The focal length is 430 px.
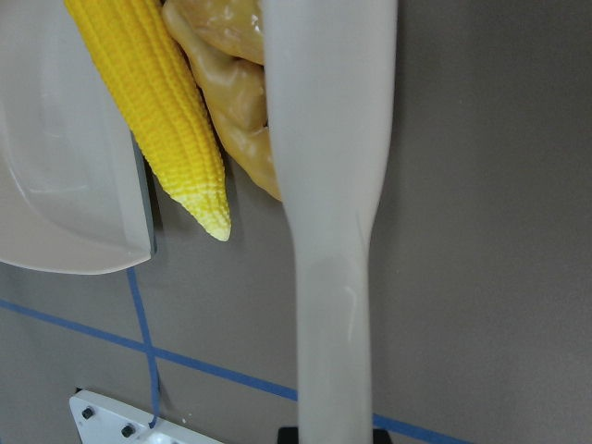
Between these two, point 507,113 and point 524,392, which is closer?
point 507,113

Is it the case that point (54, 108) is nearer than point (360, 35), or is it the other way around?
point (360, 35)

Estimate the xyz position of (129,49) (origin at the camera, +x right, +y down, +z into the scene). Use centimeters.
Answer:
(-8.9, -9.1, 22.6)

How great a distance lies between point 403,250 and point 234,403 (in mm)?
209

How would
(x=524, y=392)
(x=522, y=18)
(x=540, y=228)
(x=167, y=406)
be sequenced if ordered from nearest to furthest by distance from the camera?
1. (x=522, y=18)
2. (x=540, y=228)
3. (x=524, y=392)
4. (x=167, y=406)

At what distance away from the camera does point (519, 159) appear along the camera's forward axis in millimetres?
196

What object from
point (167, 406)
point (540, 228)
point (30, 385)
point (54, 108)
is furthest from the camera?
point (30, 385)

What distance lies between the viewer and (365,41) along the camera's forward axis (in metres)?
0.141

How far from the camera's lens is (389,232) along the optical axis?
0.780ft

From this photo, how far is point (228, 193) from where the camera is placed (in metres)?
0.282

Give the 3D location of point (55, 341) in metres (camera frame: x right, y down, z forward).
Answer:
(-0.263, 0.132, 0.465)

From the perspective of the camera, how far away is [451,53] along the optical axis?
194mm

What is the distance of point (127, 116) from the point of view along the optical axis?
240 mm

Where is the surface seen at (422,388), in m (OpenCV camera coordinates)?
(0.077, 0.103, 0.262)

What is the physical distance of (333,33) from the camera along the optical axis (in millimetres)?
139

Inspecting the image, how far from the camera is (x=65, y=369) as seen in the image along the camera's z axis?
47.5 cm

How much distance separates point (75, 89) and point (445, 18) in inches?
10.17

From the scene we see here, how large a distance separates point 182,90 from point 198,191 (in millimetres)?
56

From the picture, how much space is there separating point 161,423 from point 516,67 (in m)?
0.409

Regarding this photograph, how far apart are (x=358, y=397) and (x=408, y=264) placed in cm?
12.0

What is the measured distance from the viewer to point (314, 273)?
13.7 cm

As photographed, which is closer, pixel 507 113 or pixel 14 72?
pixel 507 113

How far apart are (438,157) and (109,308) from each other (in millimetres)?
323
